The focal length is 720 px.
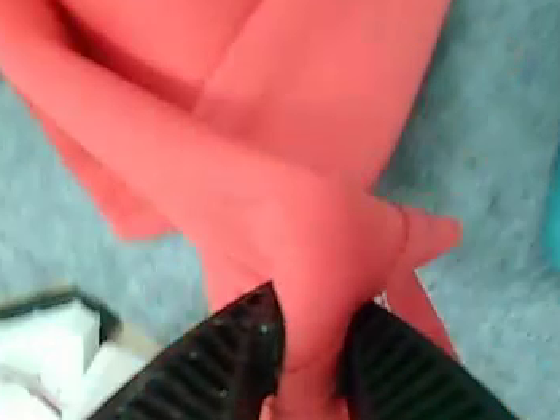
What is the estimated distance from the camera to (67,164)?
0.223 m

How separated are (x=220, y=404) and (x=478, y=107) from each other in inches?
4.94

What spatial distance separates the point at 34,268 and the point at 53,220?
0.021 metres

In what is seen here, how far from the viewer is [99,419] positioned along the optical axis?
0.098 m

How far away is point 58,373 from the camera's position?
24.4cm

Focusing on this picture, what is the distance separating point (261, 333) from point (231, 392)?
1.6cm

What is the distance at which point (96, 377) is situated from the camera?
0.231 meters

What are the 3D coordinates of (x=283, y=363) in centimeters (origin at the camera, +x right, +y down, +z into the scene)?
(0.1, 2.7, 12.6)

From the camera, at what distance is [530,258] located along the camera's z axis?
0.218 meters

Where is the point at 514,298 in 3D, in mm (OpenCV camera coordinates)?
(75, 28, 225)

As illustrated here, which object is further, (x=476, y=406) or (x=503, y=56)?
(x=503, y=56)

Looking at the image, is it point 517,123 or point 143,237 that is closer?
point 517,123

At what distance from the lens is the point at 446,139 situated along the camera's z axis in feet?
0.664

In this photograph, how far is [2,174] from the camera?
23.3 centimetres

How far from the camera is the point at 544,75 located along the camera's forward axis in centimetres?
18.9

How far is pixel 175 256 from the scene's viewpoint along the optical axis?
9.33 inches

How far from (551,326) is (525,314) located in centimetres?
1.0

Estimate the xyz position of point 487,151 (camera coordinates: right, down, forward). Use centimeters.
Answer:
(5.9, -1.7, 20.2)

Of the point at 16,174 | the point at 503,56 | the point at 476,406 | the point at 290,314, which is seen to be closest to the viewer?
the point at 476,406

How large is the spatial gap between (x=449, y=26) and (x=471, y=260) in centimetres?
7.4

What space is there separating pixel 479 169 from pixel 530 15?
4.6 centimetres

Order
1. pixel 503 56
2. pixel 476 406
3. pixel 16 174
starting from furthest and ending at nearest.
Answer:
pixel 16 174, pixel 503 56, pixel 476 406

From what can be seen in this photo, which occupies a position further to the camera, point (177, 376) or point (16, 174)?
point (16, 174)
